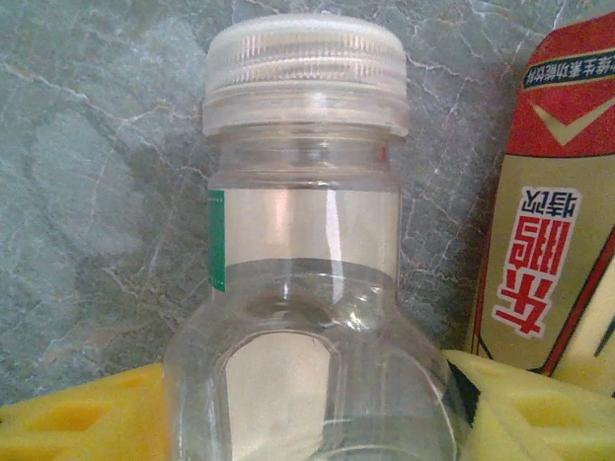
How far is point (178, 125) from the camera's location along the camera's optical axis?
0.100 m

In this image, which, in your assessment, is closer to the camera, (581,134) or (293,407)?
(293,407)

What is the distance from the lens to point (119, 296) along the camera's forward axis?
10.1 cm

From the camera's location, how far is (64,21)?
8.9 centimetres

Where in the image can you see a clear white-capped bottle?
(304, 288)

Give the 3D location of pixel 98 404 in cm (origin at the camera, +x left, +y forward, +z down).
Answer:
(3.8, 6.9, 3.2)

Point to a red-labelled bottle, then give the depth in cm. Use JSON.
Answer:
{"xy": [555, 218], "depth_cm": 9.7}

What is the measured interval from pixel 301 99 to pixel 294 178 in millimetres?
15

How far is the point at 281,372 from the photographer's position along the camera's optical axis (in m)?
0.073

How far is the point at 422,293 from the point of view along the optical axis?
0.128 meters

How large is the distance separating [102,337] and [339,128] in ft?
0.268

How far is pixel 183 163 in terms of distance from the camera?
101 mm

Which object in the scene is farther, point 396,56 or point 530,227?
point 530,227

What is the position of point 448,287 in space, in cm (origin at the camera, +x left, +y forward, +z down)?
(-4.7, 13.1, 1.9)

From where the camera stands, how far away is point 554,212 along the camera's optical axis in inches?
3.84

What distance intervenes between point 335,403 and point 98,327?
67 mm

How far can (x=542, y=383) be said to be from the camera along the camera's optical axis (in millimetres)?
73

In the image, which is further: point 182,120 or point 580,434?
point 182,120

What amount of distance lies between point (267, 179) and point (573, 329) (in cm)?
7.6
